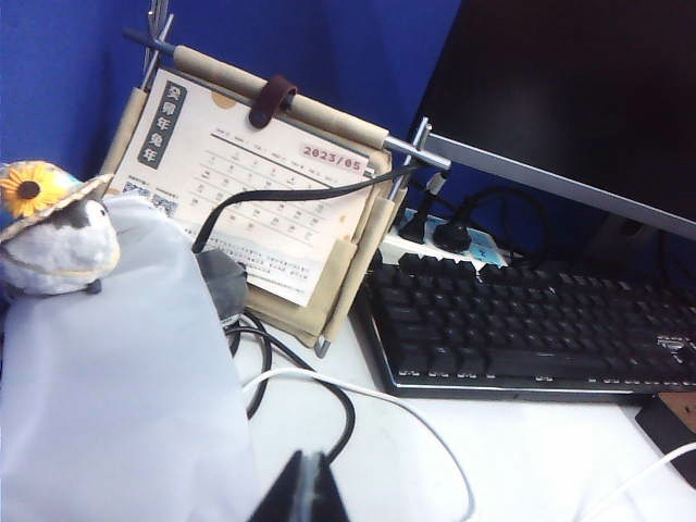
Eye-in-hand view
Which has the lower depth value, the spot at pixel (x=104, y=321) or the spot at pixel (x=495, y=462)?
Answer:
the spot at pixel (x=104, y=321)
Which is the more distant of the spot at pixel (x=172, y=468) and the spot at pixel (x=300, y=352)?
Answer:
the spot at pixel (x=300, y=352)
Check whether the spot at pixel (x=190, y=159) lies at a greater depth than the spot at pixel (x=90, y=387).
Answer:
yes
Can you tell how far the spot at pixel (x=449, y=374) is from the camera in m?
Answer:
roughly 0.354 m
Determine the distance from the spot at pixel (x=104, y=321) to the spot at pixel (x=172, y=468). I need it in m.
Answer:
roughly 0.085 m
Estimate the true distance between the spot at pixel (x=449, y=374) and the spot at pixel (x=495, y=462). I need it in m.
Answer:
roughly 0.063 m
